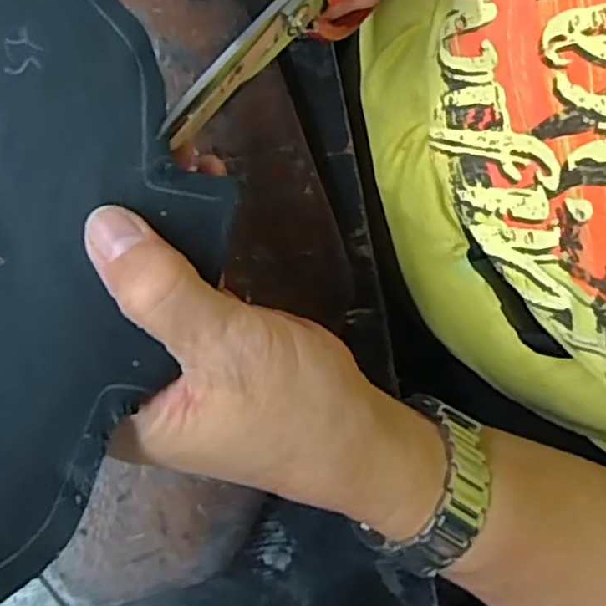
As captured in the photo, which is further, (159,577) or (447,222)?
(447,222)

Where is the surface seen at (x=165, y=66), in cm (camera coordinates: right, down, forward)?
(-6.3, -10.8, 28.8)

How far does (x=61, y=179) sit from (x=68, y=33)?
0.045m

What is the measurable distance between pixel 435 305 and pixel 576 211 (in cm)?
12.8

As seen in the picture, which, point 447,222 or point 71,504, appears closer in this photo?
point 71,504

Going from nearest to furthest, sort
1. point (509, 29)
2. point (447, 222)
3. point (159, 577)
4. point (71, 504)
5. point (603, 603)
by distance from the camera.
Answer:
1. point (71, 504)
2. point (509, 29)
3. point (603, 603)
4. point (159, 577)
5. point (447, 222)

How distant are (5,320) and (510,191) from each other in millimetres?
176

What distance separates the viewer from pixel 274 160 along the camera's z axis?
0.291 meters

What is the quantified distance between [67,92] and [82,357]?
7.8cm

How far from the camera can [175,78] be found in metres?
0.288

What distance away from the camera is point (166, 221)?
0.194 m

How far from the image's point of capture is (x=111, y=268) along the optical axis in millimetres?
178

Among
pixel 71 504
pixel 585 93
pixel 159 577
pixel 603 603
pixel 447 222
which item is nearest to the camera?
pixel 71 504

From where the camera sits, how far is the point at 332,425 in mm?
195

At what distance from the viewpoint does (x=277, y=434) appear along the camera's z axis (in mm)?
191

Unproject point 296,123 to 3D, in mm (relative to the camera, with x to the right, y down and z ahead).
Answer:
(-3, -82, 294)

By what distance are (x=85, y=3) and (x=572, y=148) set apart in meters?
0.158

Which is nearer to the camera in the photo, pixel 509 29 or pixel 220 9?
pixel 509 29

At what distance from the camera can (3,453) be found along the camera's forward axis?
0.559 ft

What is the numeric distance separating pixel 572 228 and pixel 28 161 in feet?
0.562

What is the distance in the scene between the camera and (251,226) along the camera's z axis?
287 millimetres

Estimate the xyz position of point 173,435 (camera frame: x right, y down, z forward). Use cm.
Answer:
(-3.7, 3.6, 19.2)

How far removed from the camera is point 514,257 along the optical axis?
0.249 metres
